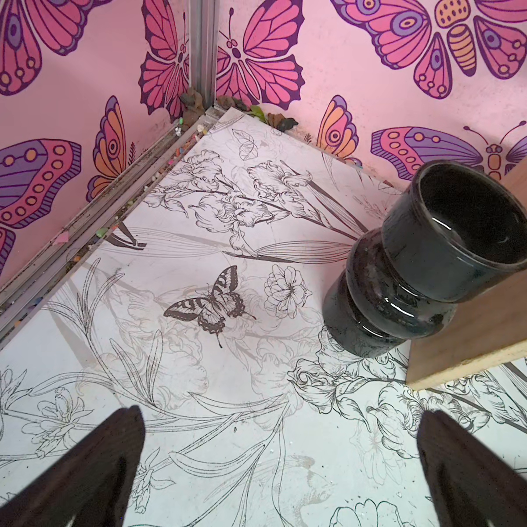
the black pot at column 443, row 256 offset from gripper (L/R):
Right 101 millimetres.
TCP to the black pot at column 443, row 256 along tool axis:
103 millimetres.
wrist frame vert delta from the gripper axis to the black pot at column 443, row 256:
Up 6 millimetres.
